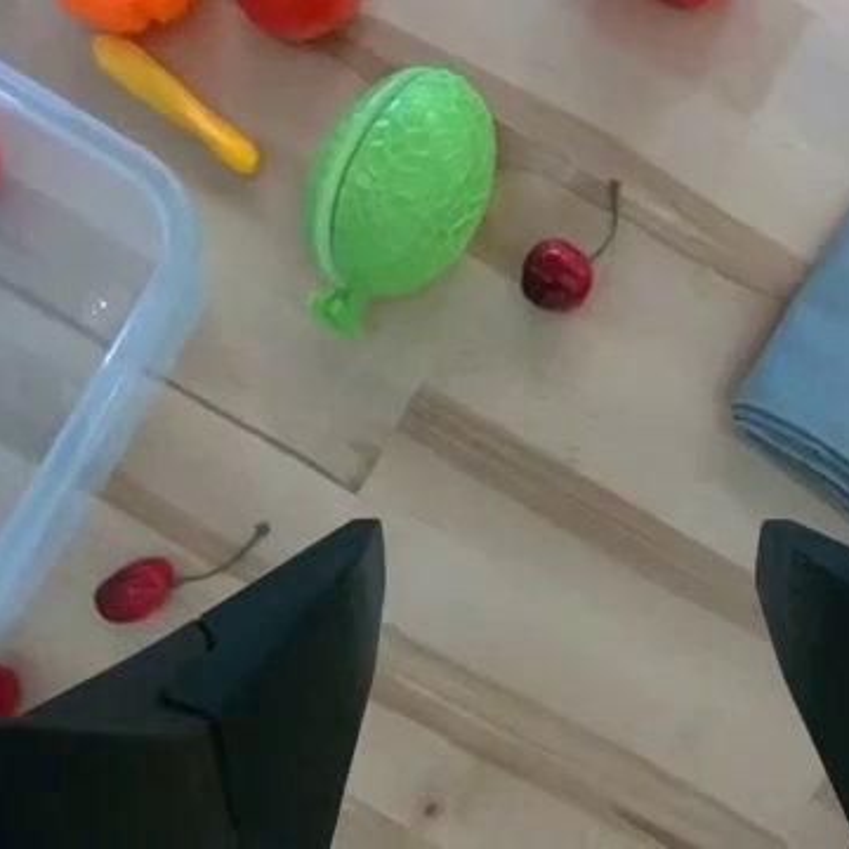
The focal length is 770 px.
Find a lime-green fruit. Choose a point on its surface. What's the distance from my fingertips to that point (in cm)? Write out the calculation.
Where the fingertips would meet: pixel (597, 553), depth: about 10.9 cm
Lime-green fruit: pixel (399, 163), depth: about 21.4 cm
Forward = object depth - fingertip depth = 21.4 - 10.9 = 10.5 cm
Right of the fingertips: about -4.5 cm
Down from the fingertips: about -9.0 cm
Total distance = sqrt(forward^2 + right^2 + down^2) = sqrt(10.5^2 + (-4.5)^2 + (-9.0)^2) = 14.5 cm
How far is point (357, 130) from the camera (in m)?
0.213
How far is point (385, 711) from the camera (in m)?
0.255
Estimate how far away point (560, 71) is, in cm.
25.8
